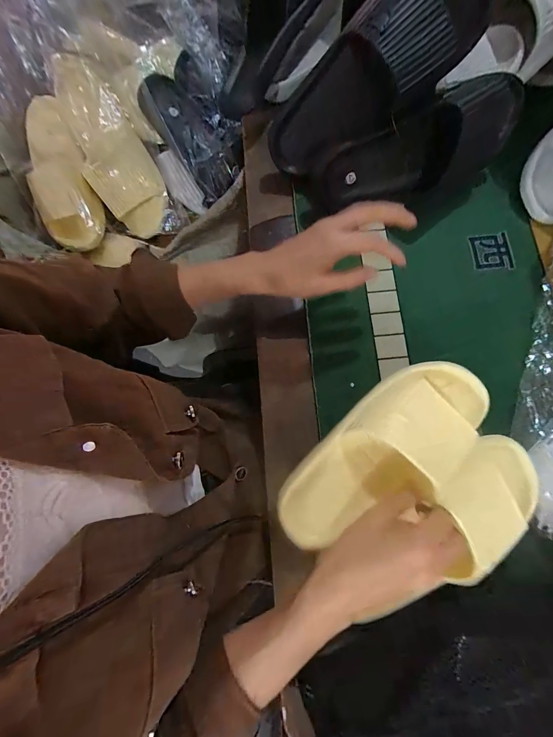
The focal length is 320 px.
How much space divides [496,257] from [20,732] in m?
0.611

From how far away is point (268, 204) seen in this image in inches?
18.50

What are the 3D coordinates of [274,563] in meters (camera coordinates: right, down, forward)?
(-0.002, 0.221, 0.359)

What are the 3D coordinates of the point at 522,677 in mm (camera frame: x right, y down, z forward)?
(208, 261, 267)

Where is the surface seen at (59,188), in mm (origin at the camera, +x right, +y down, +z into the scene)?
(-361, -300, 525)

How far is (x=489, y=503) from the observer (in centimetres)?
31.2

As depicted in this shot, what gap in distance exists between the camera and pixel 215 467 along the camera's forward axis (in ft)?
1.303

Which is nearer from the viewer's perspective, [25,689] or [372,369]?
[25,689]

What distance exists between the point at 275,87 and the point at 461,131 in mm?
287

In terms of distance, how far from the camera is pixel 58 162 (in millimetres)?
535

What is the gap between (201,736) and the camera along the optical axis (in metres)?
0.250

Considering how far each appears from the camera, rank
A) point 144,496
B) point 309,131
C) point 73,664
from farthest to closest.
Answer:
1. point 309,131
2. point 144,496
3. point 73,664

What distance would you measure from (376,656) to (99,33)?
3.053 feet

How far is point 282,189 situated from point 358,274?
0.245 metres

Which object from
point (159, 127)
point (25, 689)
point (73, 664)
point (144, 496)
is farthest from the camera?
point (159, 127)

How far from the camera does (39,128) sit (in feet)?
1.840

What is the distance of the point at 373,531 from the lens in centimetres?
27.4

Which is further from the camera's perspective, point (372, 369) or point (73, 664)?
point (372, 369)

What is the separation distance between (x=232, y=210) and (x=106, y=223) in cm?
23.7

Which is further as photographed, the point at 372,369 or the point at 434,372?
the point at 372,369

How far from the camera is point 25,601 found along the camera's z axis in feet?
0.537

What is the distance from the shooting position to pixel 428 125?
0.360m

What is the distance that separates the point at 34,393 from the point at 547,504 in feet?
1.571
